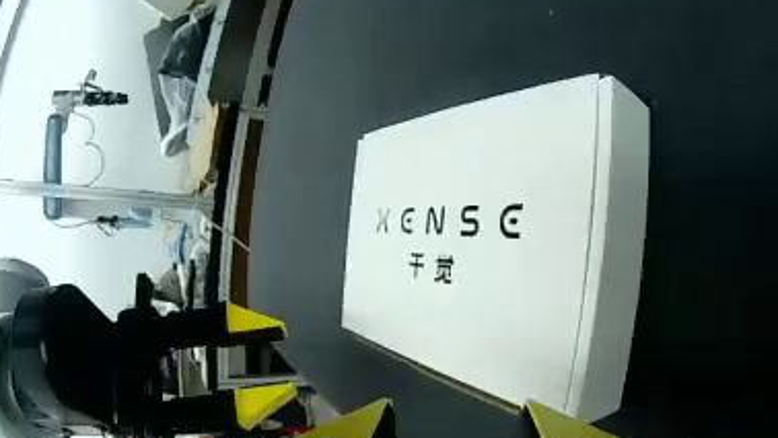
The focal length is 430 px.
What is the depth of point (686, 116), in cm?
16.8
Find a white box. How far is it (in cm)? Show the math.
Location: (497, 210)
Endpoints: (480, 391), (510, 94)
Span in pixels = √((510 − 480)² + (391 − 94)²) = 299 px
Physical span ≈ 14.3 cm
Distance = focal length × physical span / span in pixels = 430 × 14.3 / 299 = 20.6 cm
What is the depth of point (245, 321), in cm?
24.2
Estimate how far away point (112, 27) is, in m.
2.148
